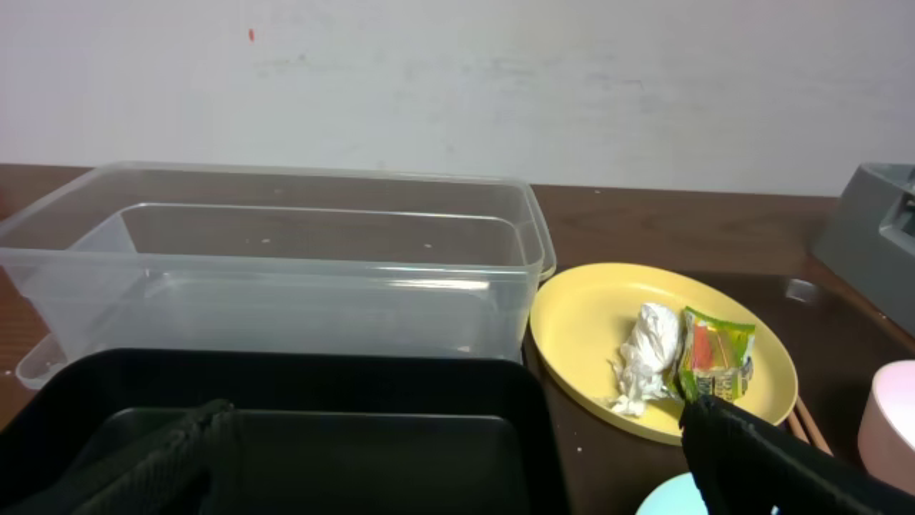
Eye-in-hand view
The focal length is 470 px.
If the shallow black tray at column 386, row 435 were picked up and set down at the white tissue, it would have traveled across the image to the right.
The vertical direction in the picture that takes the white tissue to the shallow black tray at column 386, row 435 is down.
